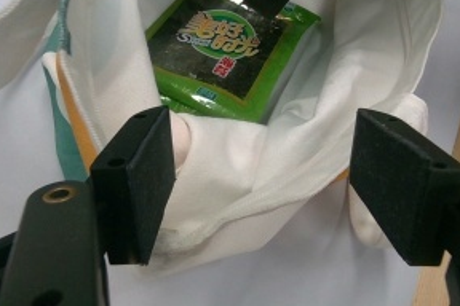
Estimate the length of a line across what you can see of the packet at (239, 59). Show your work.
True span ≈ 10.3 cm
Opposite edges: (159, 17), (285, 83)
Span in pixels = √((285 - 159)² + (83 - 17)²) = 142 px
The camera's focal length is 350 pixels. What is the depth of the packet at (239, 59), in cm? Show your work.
Distance from the camera = focal length × true span / span in pixels = 350 × 10.3 / 142 = 25.4 cm
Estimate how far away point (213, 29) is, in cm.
25.4
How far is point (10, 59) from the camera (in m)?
0.146
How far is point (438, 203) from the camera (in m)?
0.079
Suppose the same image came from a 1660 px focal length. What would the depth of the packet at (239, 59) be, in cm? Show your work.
Distance from the camera = focal length × true span / span in pixels = 1660 × 10.3 / 142 = 120.4 cm
